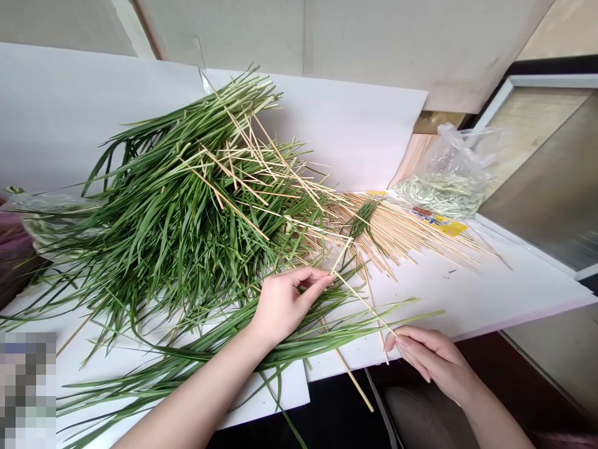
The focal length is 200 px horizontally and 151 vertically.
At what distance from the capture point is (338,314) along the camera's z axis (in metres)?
0.30

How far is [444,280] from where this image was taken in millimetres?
356

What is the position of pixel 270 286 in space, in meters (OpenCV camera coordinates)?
(-0.032, 0.095, 0.235)

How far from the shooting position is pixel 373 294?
334mm

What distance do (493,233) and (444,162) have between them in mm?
289

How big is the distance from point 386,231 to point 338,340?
339 mm

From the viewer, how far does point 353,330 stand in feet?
0.79

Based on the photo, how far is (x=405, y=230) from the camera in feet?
1.57

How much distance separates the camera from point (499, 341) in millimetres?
1258

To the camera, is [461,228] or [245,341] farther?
[461,228]

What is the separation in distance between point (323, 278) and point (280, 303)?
0.07m

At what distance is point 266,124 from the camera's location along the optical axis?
0.52 meters

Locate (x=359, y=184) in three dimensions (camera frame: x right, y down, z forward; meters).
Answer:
(0.233, -0.201, 0.740)

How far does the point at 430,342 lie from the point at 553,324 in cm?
131.5

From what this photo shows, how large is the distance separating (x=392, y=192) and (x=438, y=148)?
23.3cm

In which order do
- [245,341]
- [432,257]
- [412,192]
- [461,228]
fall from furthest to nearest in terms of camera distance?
[412,192] → [461,228] → [432,257] → [245,341]

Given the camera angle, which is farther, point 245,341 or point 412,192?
point 412,192

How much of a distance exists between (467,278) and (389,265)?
6.15 inches

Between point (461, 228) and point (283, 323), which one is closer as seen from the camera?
point (283, 323)

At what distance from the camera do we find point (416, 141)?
58.2cm

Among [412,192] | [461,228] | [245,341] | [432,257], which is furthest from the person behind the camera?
[412,192]

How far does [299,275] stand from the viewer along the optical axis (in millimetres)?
240

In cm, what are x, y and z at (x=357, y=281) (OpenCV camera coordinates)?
(10.9, 14.1, 35.2)
